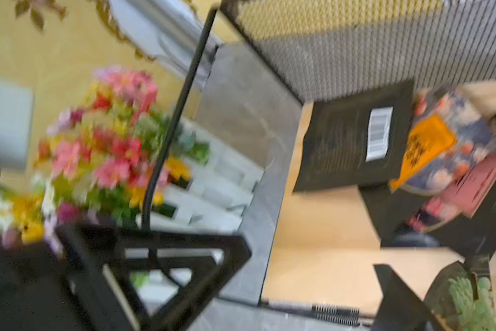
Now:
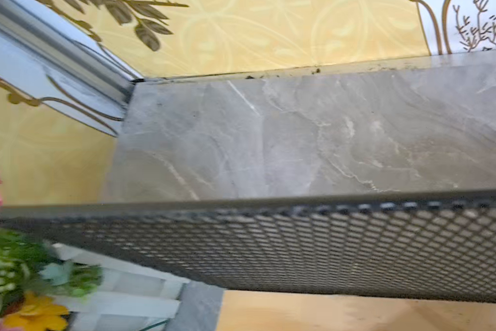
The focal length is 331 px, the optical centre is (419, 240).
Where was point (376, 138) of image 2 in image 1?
[398, 69]
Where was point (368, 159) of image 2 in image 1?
hidden
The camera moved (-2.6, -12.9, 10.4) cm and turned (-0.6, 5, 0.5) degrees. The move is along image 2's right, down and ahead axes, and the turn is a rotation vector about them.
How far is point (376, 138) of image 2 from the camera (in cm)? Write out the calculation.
Match in image 1: (398, 69)
Lens distortion: small, but non-square pixels can throw off triangulation
Estimated depth ~ 36.8 cm
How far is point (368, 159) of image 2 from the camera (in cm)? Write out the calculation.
Match in image 1: hidden, so can't triangulate
Estimated depth ~ 36.2 cm
